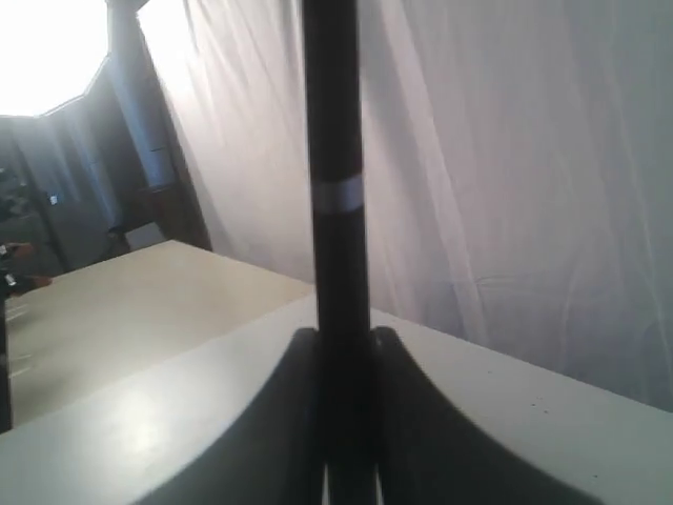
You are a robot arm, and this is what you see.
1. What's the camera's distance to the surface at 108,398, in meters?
About 1.038 meters.
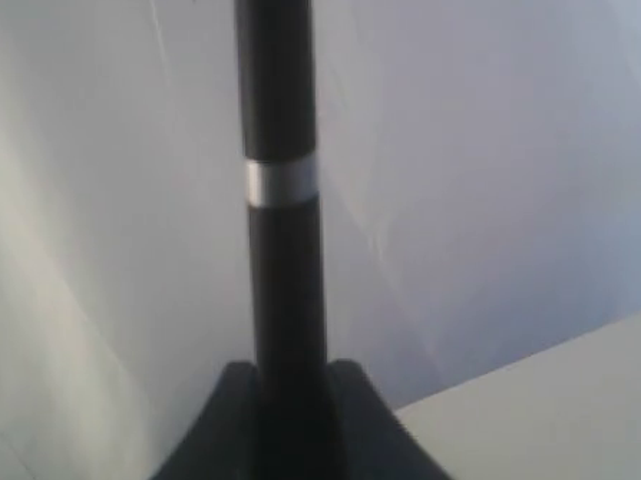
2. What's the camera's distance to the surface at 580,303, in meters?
About 0.634 meters.
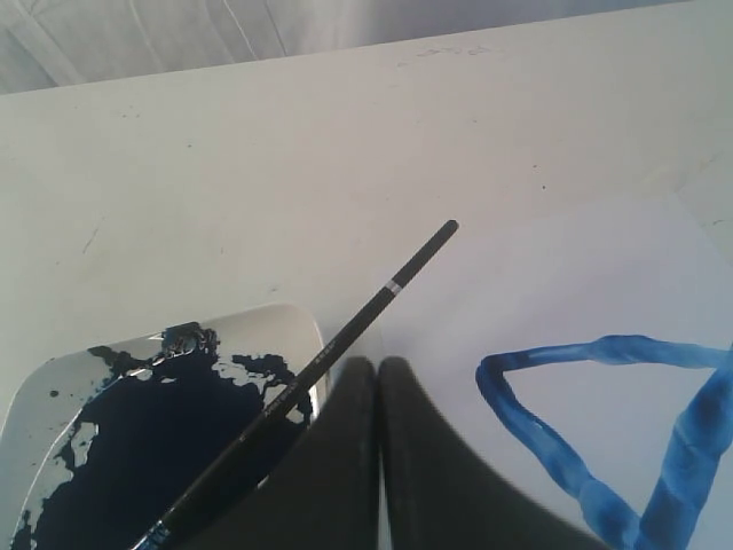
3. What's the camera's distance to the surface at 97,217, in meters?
About 0.563 meters.
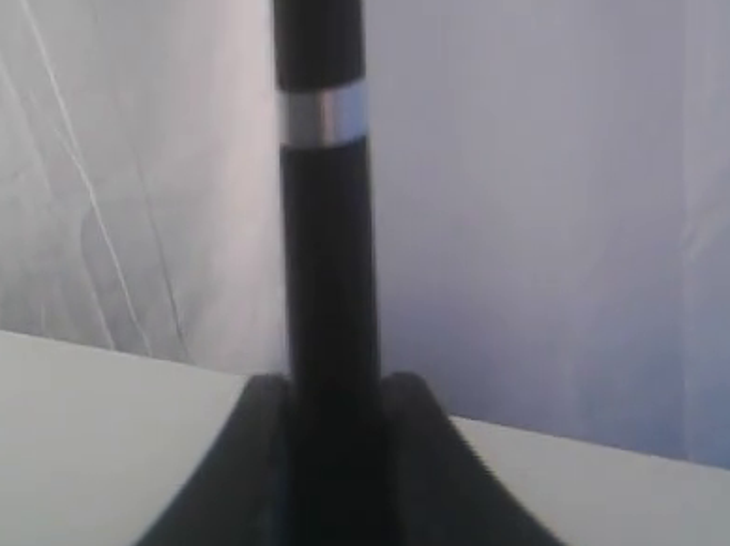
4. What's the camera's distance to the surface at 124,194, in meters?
About 0.743 meters.
